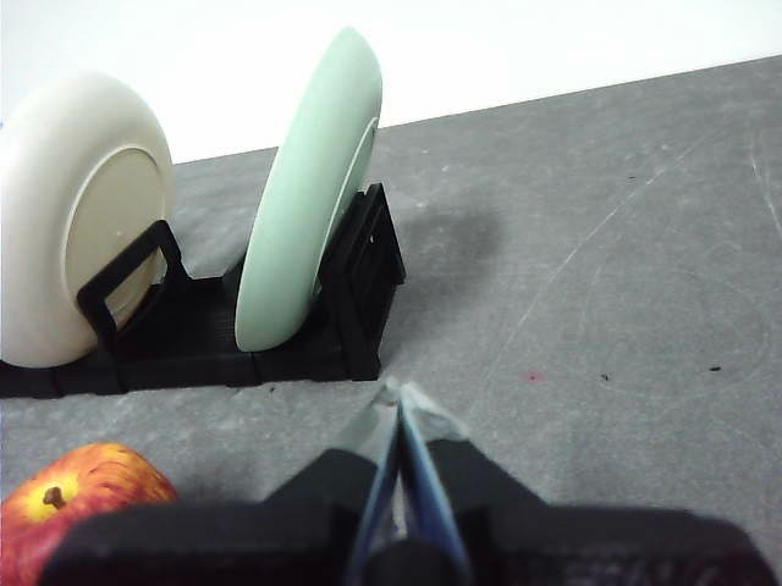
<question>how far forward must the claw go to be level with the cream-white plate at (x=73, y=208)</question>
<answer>19cm</answer>
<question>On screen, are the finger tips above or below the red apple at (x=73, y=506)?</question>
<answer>above</answer>
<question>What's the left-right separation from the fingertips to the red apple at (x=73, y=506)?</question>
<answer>left by 12cm</answer>
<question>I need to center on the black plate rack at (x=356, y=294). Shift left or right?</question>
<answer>left</answer>
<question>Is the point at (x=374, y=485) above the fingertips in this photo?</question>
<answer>nope</answer>
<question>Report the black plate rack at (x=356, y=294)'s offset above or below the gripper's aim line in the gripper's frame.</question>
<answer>down by 4cm</answer>
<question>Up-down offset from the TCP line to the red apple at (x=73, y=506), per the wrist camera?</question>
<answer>down by 8cm</answer>
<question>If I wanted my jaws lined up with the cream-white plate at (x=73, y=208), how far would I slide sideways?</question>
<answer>left by 18cm</answer>
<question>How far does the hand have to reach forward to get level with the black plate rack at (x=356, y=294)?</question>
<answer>18cm</answer>
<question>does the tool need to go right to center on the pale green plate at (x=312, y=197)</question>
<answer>nope</answer>
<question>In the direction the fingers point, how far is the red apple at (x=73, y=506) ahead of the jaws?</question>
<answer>5cm</answer>
